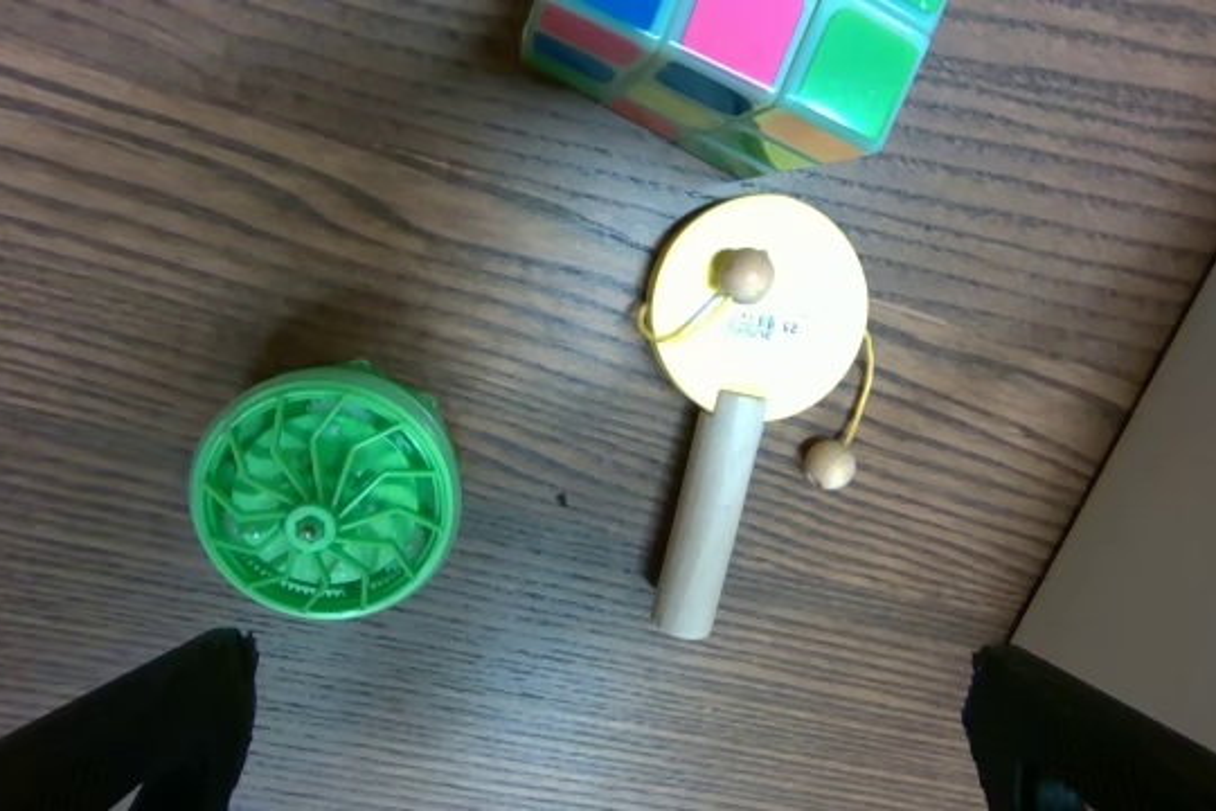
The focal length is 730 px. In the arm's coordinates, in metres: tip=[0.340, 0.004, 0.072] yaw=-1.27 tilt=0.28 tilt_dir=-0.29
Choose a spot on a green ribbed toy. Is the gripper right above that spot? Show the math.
Green ribbed toy: at (325, 494)
Spot straight below the gripper: (558, 474)
Error right in the image ≈ -0.047 m
Error up in the image ≈ 0.006 m, after correcting for the viewing angle (in raw pixels, the point is below the landing spot)
Image right, in the arm's axes = (cos(yaw), sin(yaw)) = (cos(-1.27), sin(-1.27)) = (0.296, -0.955)
Image up, in the arm's axes = (-sin(yaw), cos(yaw)) = (0.955, 0.296)
Move = error right * image right + error up * image up = -0.047 * (0.296, -0.955) + 0.006 * (0.955, 0.296) = (-0.008, 0.047) m
Target = tip + move = (0.340, 0.004) + (-0.008, 0.047) = (0.332, 0.051) m
Distance to move = sqrt((-0.008)^2 + 0.047^2) = 0.048 m
Lined up (within 0.02 m)? 0.048 >= 0.02, so no
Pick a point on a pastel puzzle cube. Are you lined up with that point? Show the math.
Pastel puzzle cube: at (764, 79)
Spot straight below the gripper: (558, 474)
Error right in the image ≈ 0.025 m
Error up in the image ≈ 0.077 m
Image right, in the arm's axes = (cos(yaw), sin(yaw)) = (cos(-1.27), sin(-1.27)) = (0.296, -0.955)
Image up, in the arm's axes = (-sin(yaw), cos(yaw)) = (0.955, 0.296)
Move = error right * image right + error up * image up = 0.025 * (0.296, -0.955) + 0.077 * (0.955, 0.296) = (0.081, -0.001) m
Target = tip + move = (0.340, 0.004) + (0.081, -0.001) = (0.421, 0.003) m
Distance to move = sqrt(0.081^2 + (-0.001)^2) = 0.081 m
Lined up (within 0.02 m)? 0.081 >= 0.02, so no
